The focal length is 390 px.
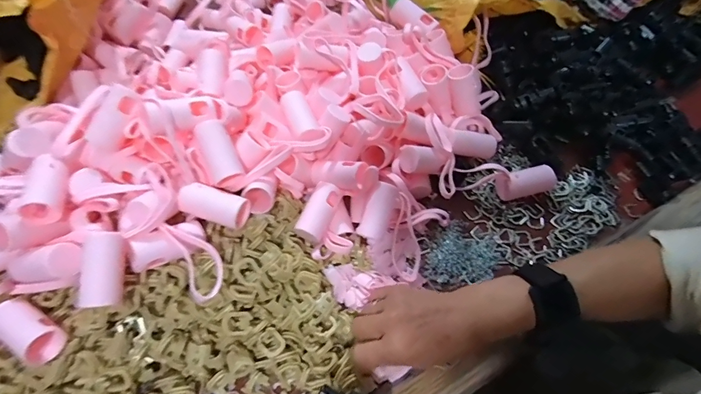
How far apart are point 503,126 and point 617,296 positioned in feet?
0.803

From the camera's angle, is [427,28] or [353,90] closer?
[353,90]

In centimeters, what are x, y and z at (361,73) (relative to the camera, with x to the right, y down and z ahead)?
(1.3, -15.3, 48.1)

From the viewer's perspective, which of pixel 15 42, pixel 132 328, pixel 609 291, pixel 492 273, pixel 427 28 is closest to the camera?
pixel 609 291

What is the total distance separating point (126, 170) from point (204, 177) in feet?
0.243

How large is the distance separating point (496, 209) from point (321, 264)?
22.1 centimetres

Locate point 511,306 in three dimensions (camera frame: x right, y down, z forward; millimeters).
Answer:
(134, 91, 325)

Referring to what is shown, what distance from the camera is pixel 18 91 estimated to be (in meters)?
0.499

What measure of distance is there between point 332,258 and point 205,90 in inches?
9.29

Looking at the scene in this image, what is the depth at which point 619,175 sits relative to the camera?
0.495m

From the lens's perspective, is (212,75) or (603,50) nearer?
(212,75)

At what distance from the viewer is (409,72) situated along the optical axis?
0.478 meters

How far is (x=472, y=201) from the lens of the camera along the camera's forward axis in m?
0.480

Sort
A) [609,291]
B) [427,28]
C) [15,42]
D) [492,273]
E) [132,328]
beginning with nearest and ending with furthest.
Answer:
1. [609,291]
2. [132,328]
3. [492,273]
4. [427,28]
5. [15,42]

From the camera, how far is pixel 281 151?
407 mm

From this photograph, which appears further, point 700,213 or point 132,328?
point 700,213

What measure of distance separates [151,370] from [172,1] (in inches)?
23.65

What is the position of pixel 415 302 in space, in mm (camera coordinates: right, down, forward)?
(56, 92, 340)

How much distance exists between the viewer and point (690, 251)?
303 mm

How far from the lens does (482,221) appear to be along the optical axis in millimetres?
467

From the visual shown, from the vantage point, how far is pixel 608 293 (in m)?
0.317

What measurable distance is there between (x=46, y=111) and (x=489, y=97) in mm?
504

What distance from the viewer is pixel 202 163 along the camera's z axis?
0.395 meters
